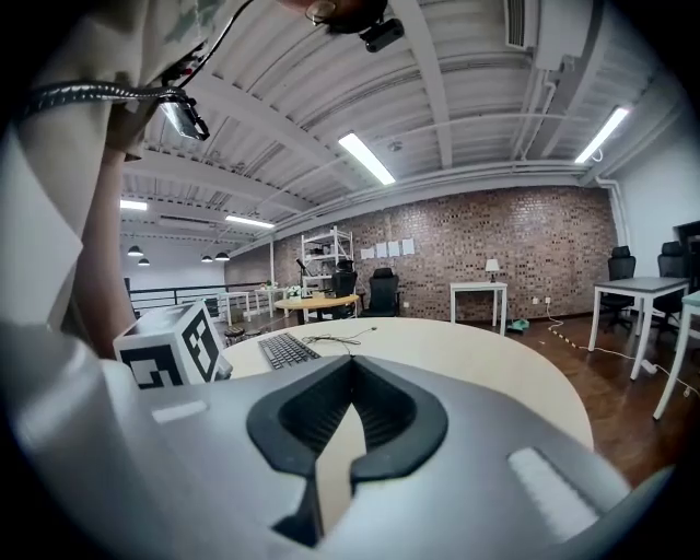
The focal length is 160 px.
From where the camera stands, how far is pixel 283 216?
4557 millimetres

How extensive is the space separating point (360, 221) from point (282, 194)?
6.031 feet

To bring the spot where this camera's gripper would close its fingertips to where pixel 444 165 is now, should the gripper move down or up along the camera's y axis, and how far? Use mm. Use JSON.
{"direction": "up", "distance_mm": 1817}

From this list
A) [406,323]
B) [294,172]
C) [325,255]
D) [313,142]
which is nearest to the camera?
[406,323]

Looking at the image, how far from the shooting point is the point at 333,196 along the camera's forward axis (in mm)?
3775

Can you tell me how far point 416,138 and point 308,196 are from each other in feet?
8.719

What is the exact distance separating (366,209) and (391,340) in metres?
3.274

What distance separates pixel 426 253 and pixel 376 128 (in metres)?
2.185

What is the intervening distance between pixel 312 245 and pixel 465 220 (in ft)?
11.661

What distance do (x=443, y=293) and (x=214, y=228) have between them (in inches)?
238.54

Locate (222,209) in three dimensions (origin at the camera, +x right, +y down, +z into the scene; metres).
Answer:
(-3.513, -1.727, 3.468)

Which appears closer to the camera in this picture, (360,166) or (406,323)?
(406,323)

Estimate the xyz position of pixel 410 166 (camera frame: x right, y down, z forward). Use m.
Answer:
(1.021, -2.008, 2.647)

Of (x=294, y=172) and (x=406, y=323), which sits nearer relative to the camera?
(x=406, y=323)

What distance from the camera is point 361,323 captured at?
84.3 centimetres

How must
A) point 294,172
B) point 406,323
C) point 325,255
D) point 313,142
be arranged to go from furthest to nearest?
point 325,255, point 294,172, point 313,142, point 406,323

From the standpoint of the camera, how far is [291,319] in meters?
3.742

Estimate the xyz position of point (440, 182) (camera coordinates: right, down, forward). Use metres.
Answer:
(1.453, -1.595, 2.422)

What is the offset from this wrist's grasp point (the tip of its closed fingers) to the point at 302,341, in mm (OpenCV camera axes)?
(-199, 207, 487)

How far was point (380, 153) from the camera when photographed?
2298 mm

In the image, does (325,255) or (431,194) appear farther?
(325,255)

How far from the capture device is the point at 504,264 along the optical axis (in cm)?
219.1

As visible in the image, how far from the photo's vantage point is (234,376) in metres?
0.340

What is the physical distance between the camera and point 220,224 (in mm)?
3989

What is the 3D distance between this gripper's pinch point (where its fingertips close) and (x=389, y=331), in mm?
630

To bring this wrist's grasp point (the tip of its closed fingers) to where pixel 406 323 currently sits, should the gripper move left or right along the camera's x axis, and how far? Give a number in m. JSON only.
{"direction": "right", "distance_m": 0.264}

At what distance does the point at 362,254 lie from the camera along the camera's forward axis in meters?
3.546
